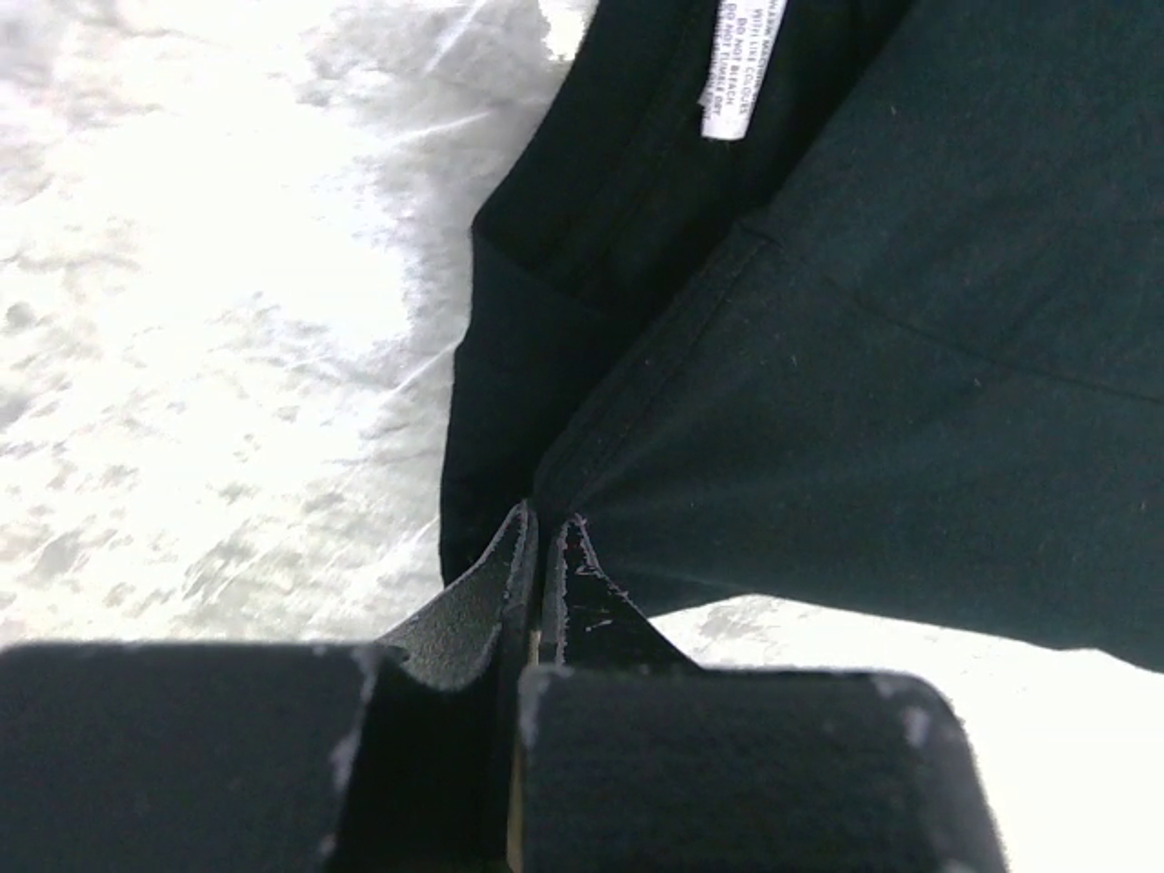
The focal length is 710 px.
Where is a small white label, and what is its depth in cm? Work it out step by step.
Location: (741, 28)
Opposite edges: (712, 58), (763, 74)
Size in the image = √((763 − 712)² + (74 − 58)²) = 53 px
Actual size ≈ 1.1 cm
Distance from the camera = focal length × actual size / size in the image = 710 × 1.1 / 53 = 14.7 cm
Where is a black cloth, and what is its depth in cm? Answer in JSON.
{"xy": [833, 359], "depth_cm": 16.9}
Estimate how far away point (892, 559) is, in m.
0.20
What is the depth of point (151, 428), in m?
0.18
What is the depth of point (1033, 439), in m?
0.19
